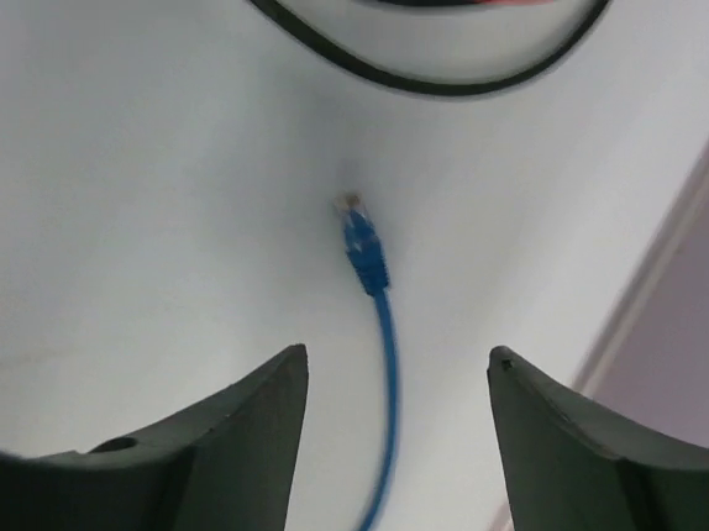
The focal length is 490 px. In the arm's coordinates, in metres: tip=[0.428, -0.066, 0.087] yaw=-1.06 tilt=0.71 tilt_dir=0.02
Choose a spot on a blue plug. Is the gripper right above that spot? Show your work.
Blue plug: pixel (361, 241)
Where the gripper would land: (340, 300)
Gap right in the image ≈ 0.009 m
Gap up in the image ≈ 0.026 m
Image right, in the arm's axes = (cos(yaw), sin(yaw)) = (cos(-1.06), sin(-1.06)) = (0.489, -0.872)
Image up, in the arm's axes = (-sin(yaw), cos(yaw)) = (0.872, 0.489)
Move = gap right · image right + gap up · image up = 0.009 · (0.489, -0.872) + 0.026 · (0.872, 0.489) = (0.027, 0.005) m
New position = tip + move = (0.428, -0.066) + (0.027, 0.005) = (0.455, -0.061) m
Length of the move = √(0.027² + 0.005²) = 0.027 m
Lined up (within 0.02 m)? 0.027 ≥ 0.02, so no
